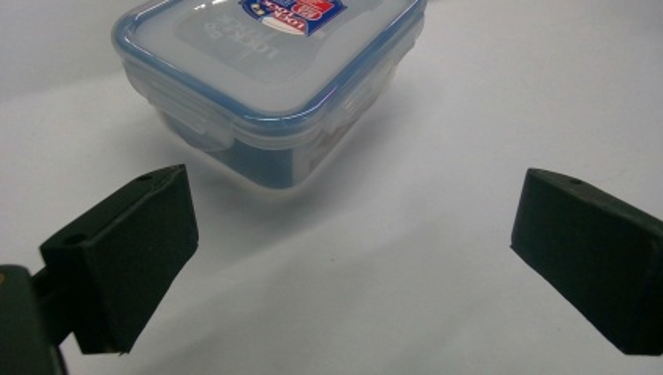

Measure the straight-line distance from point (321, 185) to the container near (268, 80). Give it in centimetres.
5.4
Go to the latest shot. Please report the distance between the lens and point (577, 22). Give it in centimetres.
25.3
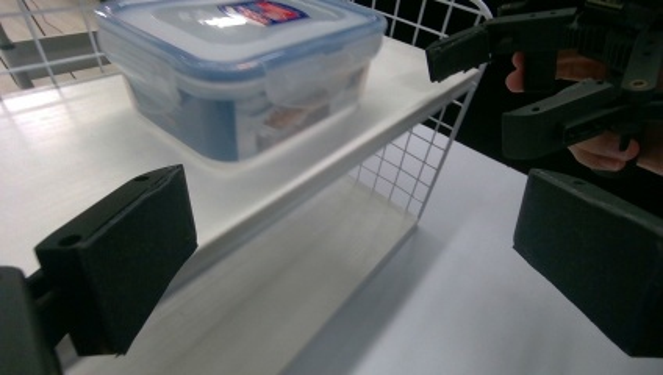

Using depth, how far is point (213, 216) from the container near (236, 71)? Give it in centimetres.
5.6
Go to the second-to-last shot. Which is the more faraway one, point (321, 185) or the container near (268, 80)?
point (321, 185)
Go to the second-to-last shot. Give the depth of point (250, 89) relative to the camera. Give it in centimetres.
11.4
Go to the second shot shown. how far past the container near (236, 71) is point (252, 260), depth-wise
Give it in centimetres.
21.1
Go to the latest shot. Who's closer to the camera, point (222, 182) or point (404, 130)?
point (222, 182)
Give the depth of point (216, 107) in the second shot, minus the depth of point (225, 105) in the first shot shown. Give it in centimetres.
2.4
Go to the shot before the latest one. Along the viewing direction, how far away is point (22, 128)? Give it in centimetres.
15.5
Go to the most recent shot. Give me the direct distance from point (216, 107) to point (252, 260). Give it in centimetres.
23.1
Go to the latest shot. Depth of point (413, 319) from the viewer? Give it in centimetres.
32.8
